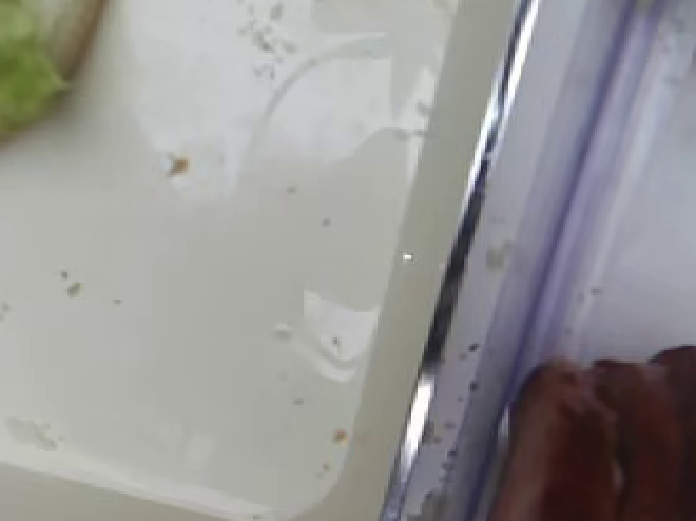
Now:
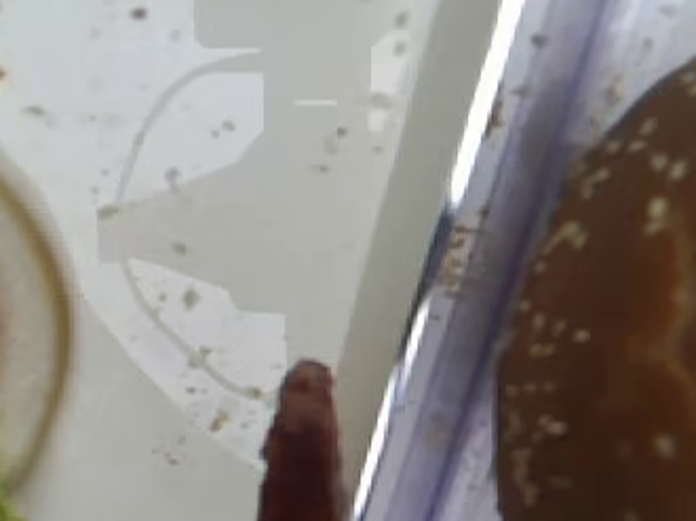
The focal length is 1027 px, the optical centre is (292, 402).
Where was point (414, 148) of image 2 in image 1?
out of view
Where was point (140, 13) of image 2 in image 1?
out of view
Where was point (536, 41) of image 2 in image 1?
out of view
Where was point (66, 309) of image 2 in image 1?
out of view
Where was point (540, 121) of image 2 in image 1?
out of view
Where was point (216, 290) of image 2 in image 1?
out of view
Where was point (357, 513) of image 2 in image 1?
[510, 119]
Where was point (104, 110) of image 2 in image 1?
out of view
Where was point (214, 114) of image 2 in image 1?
out of view
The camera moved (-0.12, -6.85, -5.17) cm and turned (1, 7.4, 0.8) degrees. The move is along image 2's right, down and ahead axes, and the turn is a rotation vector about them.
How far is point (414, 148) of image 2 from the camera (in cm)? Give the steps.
Same point in image 1: out of view, so can't triangulate
Depth ≈ 19.7 cm
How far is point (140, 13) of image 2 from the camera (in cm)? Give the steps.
Same point in image 1: out of view, so can't triangulate
Depth ≈ 19.0 cm
